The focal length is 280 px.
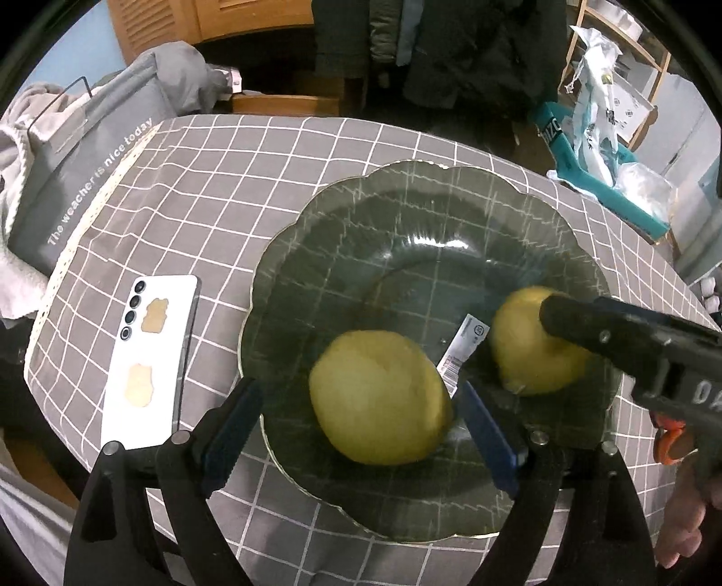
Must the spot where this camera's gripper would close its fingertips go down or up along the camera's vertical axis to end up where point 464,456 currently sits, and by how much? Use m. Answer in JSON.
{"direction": "down", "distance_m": 0.068}

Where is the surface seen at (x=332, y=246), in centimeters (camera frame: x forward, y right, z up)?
(18.5, -1.8, 3.9)

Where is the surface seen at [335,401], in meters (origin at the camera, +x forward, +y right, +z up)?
(0.118, -0.011, -0.044)

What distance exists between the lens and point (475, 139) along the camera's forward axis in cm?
63.6

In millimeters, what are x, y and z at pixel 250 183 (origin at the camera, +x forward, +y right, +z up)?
(236, -106, 118)

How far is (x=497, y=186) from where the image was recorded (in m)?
0.173

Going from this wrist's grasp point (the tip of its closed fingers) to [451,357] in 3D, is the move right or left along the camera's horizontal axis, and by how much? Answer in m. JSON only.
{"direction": "right", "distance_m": 0.063}

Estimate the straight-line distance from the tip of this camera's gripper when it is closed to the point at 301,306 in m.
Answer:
0.065

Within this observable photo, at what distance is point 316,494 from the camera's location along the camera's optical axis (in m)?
0.112

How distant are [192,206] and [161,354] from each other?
0.488 feet

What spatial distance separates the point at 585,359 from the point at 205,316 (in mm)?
263

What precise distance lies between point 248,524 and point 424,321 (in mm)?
186

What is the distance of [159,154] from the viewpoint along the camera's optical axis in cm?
24.0

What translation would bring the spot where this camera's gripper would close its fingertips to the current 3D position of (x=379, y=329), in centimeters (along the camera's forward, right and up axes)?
(5.8, 1.4, 1.7)

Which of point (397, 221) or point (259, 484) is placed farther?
point (397, 221)

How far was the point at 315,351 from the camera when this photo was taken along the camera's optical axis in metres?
0.171

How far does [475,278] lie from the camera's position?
0.664 ft

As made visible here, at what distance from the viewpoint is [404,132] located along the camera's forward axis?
24.6 cm

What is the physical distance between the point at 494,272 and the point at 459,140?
2.058 feet

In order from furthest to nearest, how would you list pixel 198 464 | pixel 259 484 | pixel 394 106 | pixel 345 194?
pixel 394 106, pixel 345 194, pixel 259 484, pixel 198 464

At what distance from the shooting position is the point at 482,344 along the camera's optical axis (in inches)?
7.29

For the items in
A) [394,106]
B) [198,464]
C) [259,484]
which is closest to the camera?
[198,464]

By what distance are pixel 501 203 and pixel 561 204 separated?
12.1 centimetres

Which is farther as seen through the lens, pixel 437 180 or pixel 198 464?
pixel 437 180

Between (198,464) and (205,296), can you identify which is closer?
(198,464)

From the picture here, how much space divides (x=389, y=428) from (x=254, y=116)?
1.081 ft

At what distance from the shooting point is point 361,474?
0.141 meters
